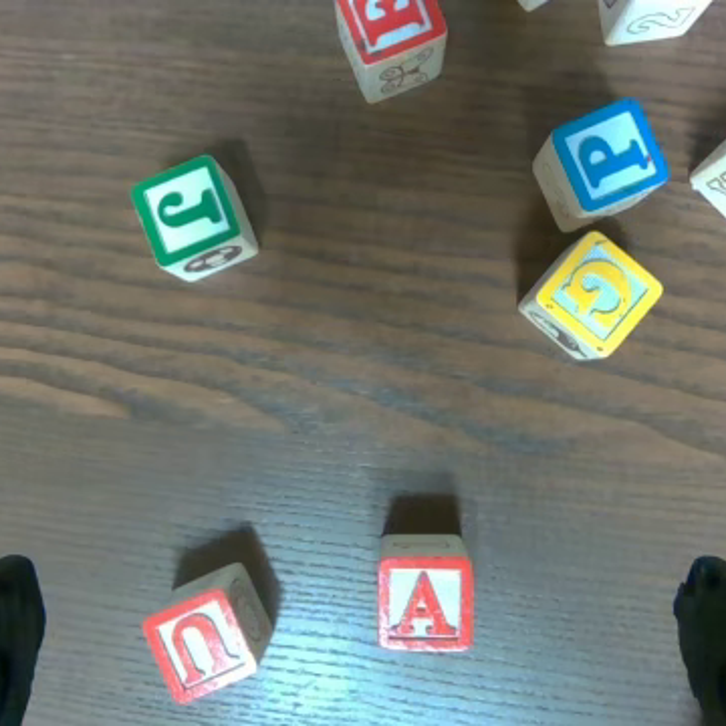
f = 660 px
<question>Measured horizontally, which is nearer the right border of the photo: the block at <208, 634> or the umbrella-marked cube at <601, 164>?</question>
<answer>the umbrella-marked cube</answer>
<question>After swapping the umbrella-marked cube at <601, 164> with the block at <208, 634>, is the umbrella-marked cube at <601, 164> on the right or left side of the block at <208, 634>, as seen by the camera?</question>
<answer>left</answer>
